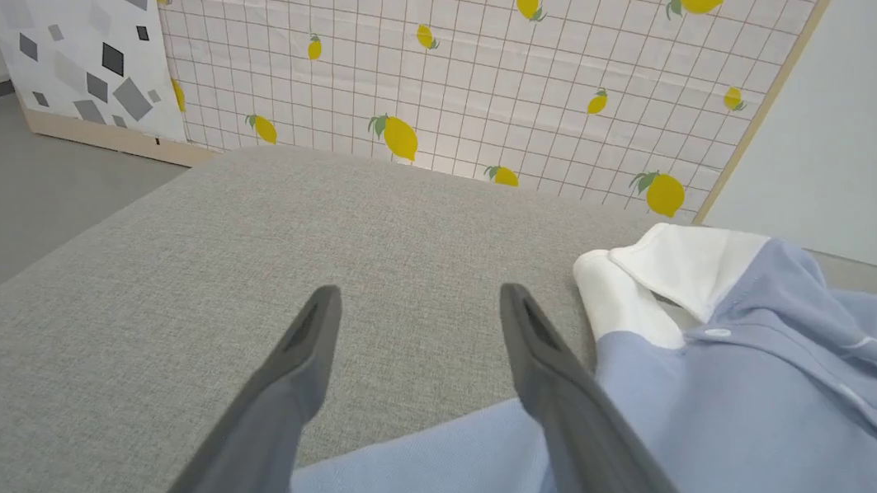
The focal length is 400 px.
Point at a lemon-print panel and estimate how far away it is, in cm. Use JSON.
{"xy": [495, 69], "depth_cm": 78.5}
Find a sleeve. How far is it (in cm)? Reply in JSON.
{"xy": [412, 481], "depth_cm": 16.5}
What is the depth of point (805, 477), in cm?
14.9
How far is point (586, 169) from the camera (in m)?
0.856
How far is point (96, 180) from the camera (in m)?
1.018
